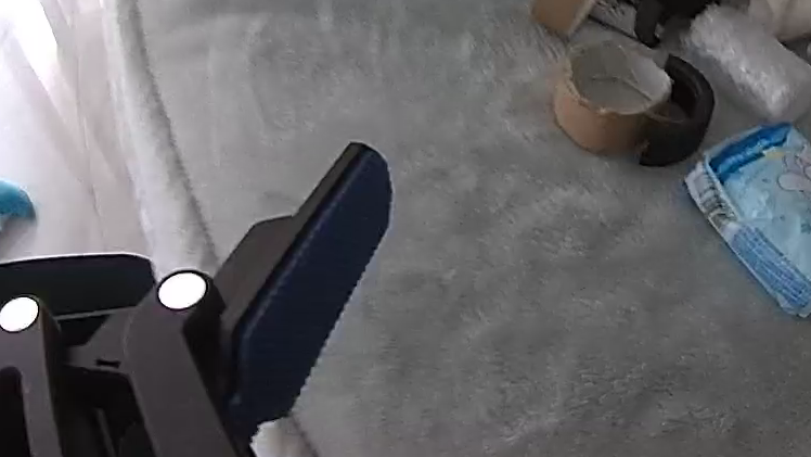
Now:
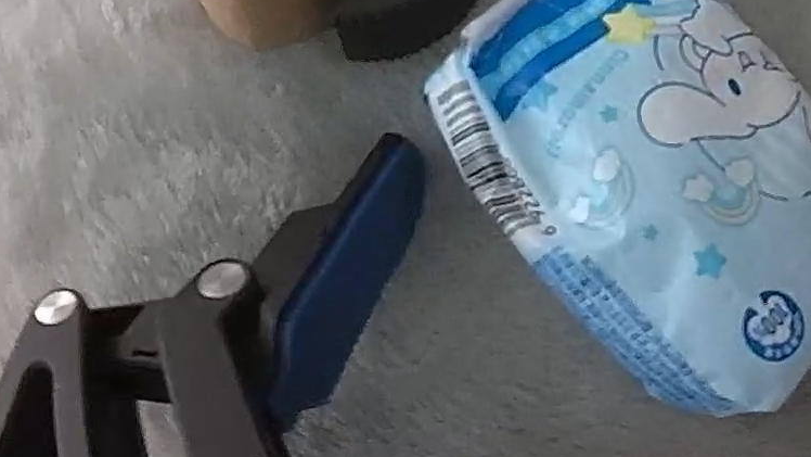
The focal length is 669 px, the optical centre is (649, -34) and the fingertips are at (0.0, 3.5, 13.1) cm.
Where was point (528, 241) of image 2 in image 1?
[732, 226]
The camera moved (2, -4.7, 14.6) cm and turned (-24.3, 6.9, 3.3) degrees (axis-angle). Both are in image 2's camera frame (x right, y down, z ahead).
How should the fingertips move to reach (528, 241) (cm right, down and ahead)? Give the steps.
In image 1: (732, 226)
Lens distortion: large, but it has little effect on this depth
With the camera's turn undone = (732, 226) rotated by (24.3, -6.9, -3.3) degrees = (653, -73)
Parallax in y = -73 − 241 = -314 px
Pixels from centre = -73 − (-34) = -39 px
Depth = (focal length × move down − pixels from centre × move ahead) ÷ parallax = (669 × (-4.7) − (-39) × 14.6) ÷ (-314) = (-3144.3 − (-569.4)) ÷ (-314) = -2574.9 ÷ (-314) = 8.2 cm
Right of the camera ≈ -1.6 cm
Down from the camera ≈ 3.6 cm
From the fingertips = (right, down, depth) − fingertips = (-1.6, 3.6, 8.2) − (0.0, 3.5, 13.1) = (-1.6, 0.1, -4.9) cm
Between the fingers? maybe
